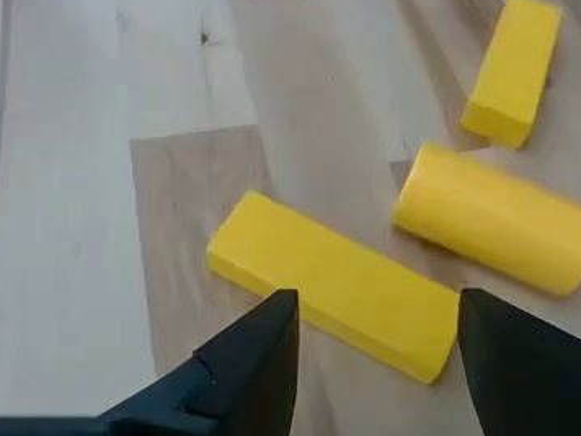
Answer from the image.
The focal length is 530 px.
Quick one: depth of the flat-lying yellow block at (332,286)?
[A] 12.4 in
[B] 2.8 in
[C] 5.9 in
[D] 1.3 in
[C]
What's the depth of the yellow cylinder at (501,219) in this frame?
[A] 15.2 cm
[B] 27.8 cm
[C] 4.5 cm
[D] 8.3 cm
[A]
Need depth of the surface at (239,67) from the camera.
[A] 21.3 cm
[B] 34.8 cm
[A]
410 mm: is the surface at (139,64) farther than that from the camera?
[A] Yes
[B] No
[B]
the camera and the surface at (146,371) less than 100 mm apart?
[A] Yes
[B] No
[B]
